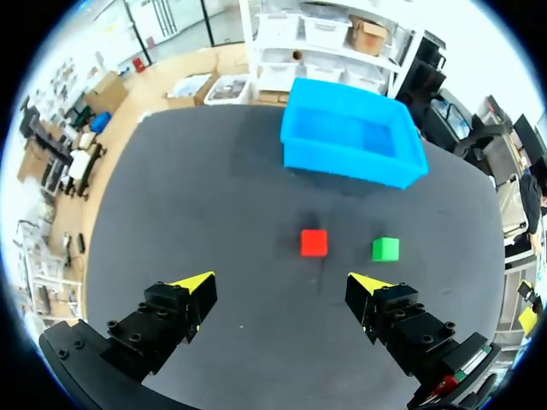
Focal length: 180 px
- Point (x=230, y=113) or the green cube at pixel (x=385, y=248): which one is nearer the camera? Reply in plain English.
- It looks like the green cube at pixel (x=385, y=248) is nearer.
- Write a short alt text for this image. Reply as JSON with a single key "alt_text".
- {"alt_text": "Fisheye view of two black robot grippers with yellow tips over a dark grey table holding a blue plastic bin, a red cube and a green cube."}
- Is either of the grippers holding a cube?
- No, neither one is.
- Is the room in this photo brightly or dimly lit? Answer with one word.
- Brightly
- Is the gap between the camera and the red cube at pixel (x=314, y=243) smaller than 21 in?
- yes
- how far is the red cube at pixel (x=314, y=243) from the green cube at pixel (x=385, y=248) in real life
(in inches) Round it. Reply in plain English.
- My estimate is 4 in.
